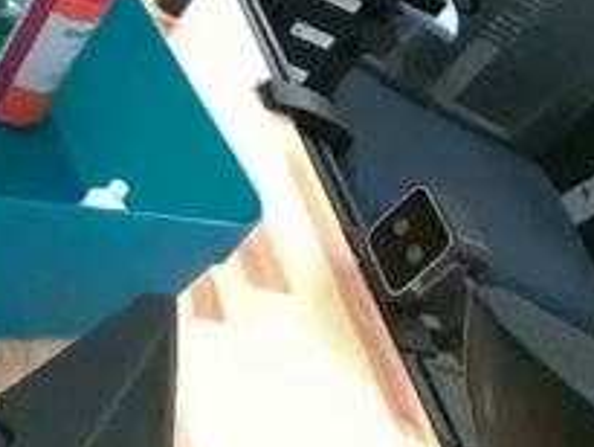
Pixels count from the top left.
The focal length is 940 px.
[request] How far is the surface at 583,422 from me, looking through this camera, in inches?
[reply] 3.0
[request] the camera and the surface at 476,71 more than 40in apart?
[reply] Yes
[request] In this picture, how far from the camera is the surface at 415,309, in inches?
[reply] 18.4
[request] does the surface at 253,358 sit closer to the lens than the surface at 505,274 does
[reply] Yes
[request] So how far away from us is the surface at 128,172 in this picture, in inches?
[reply] 14.4
[request] Range to the surface at 308,21, in inches?
[reply] 36.4
[request] The surface at 308,21 from the surface at 415,309, distance, in inches?
[reply] 20.5
[request] what's the real distance the surface at 505,274 to the surface at 128,172
Use inches.
[reply] 48.1
